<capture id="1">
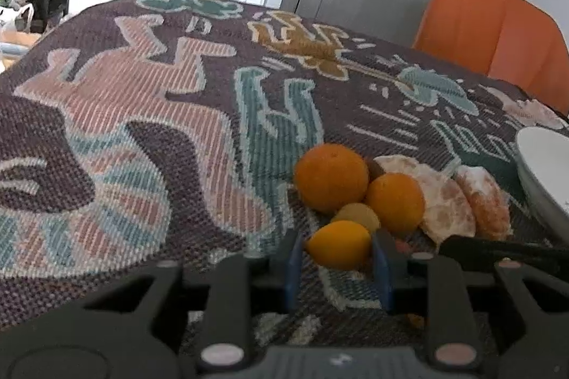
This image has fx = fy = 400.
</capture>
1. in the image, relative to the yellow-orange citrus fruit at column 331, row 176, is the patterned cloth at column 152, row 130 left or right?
left
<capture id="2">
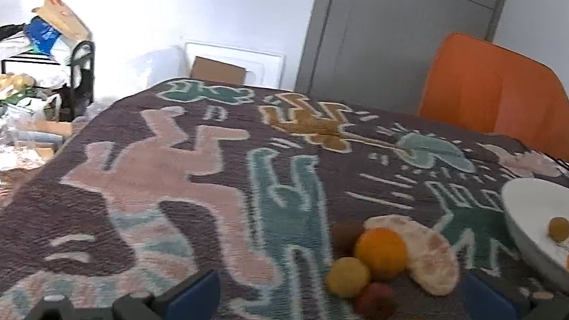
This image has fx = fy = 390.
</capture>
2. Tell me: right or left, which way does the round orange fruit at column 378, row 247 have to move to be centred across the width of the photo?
left
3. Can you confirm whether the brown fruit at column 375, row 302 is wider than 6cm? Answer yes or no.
no
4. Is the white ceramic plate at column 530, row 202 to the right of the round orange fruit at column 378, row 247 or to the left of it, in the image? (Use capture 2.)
right
